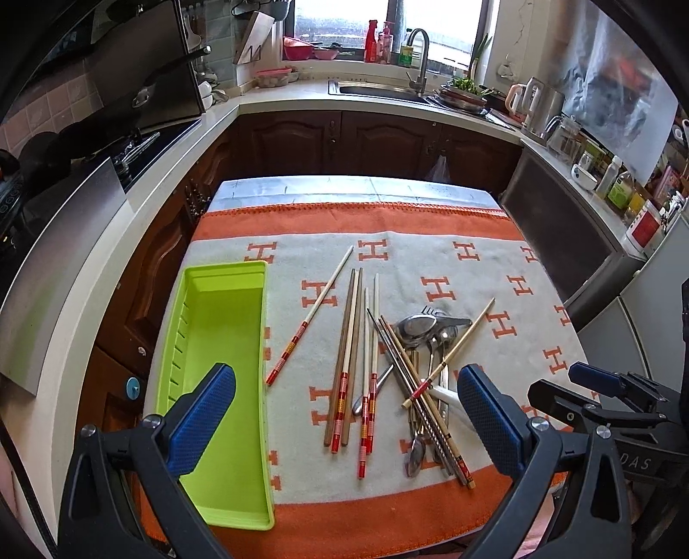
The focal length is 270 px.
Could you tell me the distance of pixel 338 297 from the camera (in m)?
0.352

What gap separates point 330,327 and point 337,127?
29.57 inches

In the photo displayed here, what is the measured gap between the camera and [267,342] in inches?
12.04

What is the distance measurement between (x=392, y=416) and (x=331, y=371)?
0.282ft

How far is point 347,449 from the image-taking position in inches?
9.39

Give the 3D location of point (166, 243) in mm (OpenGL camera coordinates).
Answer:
(-351, 97, -435)

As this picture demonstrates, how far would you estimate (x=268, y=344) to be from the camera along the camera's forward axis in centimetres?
30.4

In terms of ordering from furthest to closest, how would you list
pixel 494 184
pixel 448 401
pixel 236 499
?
1. pixel 494 184
2. pixel 448 401
3. pixel 236 499

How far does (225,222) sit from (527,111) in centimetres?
129.3

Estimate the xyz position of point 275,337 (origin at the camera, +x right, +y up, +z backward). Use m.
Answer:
(-0.082, -0.055, -0.311)

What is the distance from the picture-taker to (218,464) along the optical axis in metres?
0.211

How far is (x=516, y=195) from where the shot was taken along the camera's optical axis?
0.872 metres

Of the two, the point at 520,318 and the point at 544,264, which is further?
the point at 544,264

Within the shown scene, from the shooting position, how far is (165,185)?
366 mm

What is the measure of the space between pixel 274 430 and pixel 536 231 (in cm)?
103.2

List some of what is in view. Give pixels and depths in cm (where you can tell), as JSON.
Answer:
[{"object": "grey appliance", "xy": [564, 232], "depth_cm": 63.6}, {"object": "table", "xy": [345, 189], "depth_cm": 51.9}, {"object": "empty lime green tray", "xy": [233, 330], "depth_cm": 30.9}, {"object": "stove", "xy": [129, 151]}]

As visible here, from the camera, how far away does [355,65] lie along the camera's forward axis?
3.130 feet

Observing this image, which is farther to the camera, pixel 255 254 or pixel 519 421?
pixel 255 254
